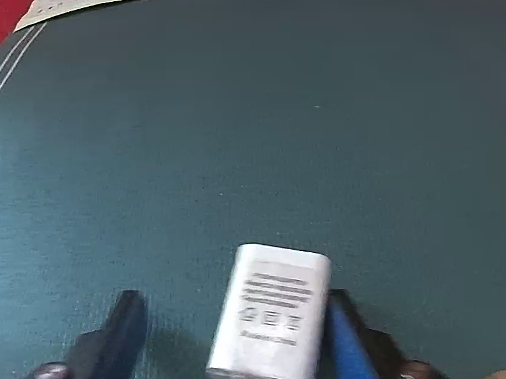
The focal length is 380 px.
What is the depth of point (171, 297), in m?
0.133
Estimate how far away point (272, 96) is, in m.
0.202
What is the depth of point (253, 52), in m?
0.232
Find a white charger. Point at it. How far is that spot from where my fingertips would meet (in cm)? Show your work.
Where the fingertips would meet: pixel (237, 299), depth ~ 13.1 cm
White charger: pixel (269, 329), depth ~ 10.0 cm
Ahead = object depth - fingertip depth = 10.0 - 13.1 = -3.1 cm
Right of the fingertips ~ 0.9 cm
Down from the fingertips ~ 0.1 cm
Distance = sqrt(ahead**2 + right**2 + down**2) = sqrt((-3.1)**2 + 0.9**2 + 0.1**2) = 3.2 cm
